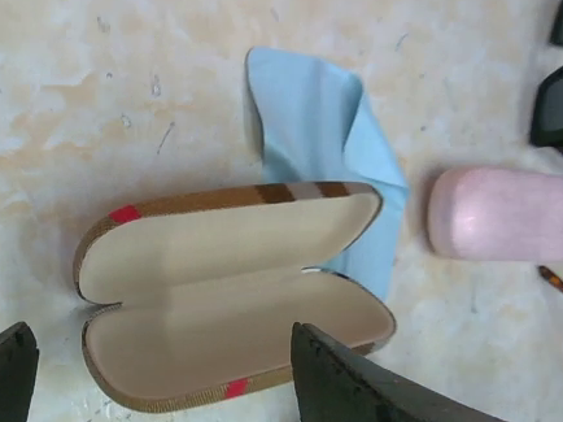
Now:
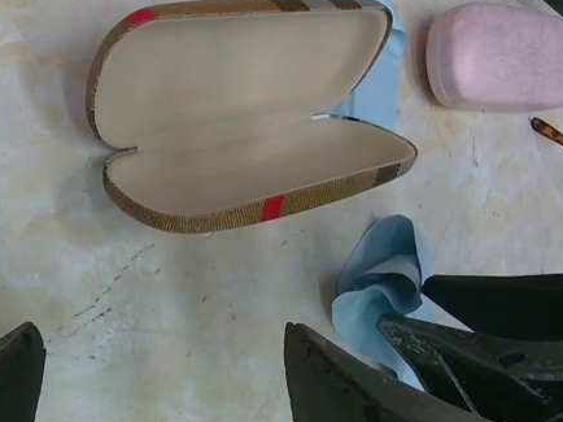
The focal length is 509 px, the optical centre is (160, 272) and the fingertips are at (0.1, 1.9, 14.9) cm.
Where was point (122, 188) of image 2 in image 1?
[96, 357]
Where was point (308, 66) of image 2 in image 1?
[297, 234]
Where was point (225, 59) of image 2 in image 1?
[208, 237]
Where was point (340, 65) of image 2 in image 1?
[329, 233]
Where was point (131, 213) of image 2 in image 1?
[100, 384]
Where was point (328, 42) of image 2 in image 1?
[316, 220]
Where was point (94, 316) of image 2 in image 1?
out of view
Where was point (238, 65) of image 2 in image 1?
[224, 237]
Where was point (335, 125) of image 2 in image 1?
[323, 280]
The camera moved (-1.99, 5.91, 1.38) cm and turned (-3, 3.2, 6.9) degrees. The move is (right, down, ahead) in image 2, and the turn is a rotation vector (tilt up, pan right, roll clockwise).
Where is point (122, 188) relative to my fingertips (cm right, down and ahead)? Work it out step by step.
In image 1: (96, 357)
Lens distortion: small
Corrected for the turn = (96, 357) rotated by (3, -3.2, -6.9) degrees = (77, 339)
Disparity in y = 339 − 188 = 151 px
Pixels from centre = 339 − 272 = 67 px
Depth = (focal length × move down − pixels from centre × move ahead) ÷ disparity = (509 × 5.91 − 67 × 1.38) ÷ 151 = (3008.19 − 92.46) ÷ 151 = 2915.73 ÷ 151 = 19.3 cm
Right of the camera = (x − centre x) × depth ÷ focal length = (122 − 160) × 19.3 ÷ 509 = -1.4 cm
Down from the camera = (y − centre y) × depth ÷ focal length = (188 − 272) × 19.3 ÷ 509 = -3.2 cm
Offset = (right, down, depth) − fingertips = (-1.4, -3.2, 19.3) − (0.1, 1.9, 14.9) = (-1.5, -5.1, 4.4) cm
Is that point where the fingertips would close? no
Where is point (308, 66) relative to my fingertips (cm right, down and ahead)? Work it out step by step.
In image 1: (297, 234)
Lens distortion: small
Corrected for the turn = (297, 234) rotated by (3, -3.2, -6.9) degrees = (261, 193)
Disparity in y = 193 − 66 = 127 px
Pixels from centre = 193 − 272 = -79 px
Depth = (focal length × move down − pixels from centre × move ahead) ÷ disparity = (509 × 5.91 − (-79) × 1.38) ÷ 127 = (3008.19 − (-109.02)) ÷ 127 = 3117.21 ÷ 127 = 24.5 cm
Right of the camera = (x − centre x) × depth ÷ focal length = (308 − 160) × 24.5 ÷ 509 = 7.1 cm
Down from the camera = (y − centre y) × depth ÷ focal length = (66 − 272) × 24.5 ÷ 509 = -9.9 cm
Offset = (right, down, depth) − fingertips = (7.1, -9.9, 24.5) − (0.1, 1.9, 14.9) = (7.0, -11.8, 9.6) cm
Is that point where the fingertips would close? no
